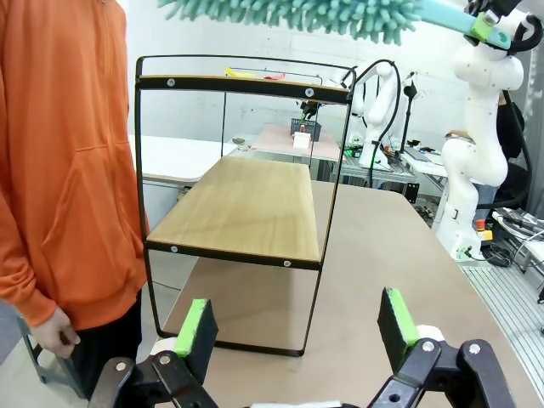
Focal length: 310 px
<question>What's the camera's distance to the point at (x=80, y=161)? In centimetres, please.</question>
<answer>40.2 centimetres</answer>
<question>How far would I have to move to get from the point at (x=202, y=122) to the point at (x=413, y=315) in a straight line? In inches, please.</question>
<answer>136.1 inches</answer>
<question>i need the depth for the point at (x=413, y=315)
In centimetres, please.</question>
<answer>48.8 centimetres</answer>
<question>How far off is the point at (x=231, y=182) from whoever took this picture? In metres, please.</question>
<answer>0.520 metres</answer>
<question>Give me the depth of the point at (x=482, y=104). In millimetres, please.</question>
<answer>725 millimetres</answer>
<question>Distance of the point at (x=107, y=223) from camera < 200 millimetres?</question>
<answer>No</answer>
